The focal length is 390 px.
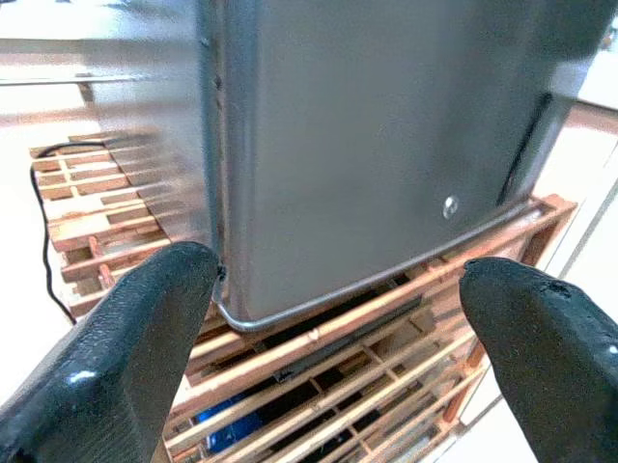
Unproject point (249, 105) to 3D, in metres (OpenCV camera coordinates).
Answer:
(-0.029, -0.060, 0.196)

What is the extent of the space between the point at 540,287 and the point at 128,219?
39.7 cm

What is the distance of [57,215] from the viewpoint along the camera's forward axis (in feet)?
1.26

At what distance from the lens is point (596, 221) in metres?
0.55

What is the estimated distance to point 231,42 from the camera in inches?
7.12

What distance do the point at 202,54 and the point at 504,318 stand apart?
0.18m

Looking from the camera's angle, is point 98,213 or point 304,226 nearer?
point 304,226

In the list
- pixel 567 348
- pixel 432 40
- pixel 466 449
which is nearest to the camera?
pixel 567 348

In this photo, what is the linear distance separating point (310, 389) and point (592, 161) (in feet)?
1.55

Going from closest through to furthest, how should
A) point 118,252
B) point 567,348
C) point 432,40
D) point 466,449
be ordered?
point 567,348
point 432,40
point 118,252
point 466,449

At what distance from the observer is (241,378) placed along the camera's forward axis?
261mm

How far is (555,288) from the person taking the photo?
0.07m

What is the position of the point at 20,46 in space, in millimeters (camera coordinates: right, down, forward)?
(-356, -221, 484)

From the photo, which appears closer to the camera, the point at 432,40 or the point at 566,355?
the point at 566,355

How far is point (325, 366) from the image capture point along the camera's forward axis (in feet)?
1.50

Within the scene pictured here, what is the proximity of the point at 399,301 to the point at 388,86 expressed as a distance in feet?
0.63

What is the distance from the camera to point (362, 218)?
28.8cm

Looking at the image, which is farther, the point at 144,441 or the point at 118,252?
the point at 118,252

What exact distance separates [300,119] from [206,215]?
0.09 metres

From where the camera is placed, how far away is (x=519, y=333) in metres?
0.08

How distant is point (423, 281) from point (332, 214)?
14.6 cm

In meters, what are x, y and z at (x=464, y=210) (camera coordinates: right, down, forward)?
(0.154, -0.014, 0.381)

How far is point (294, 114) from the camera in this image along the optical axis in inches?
8.35
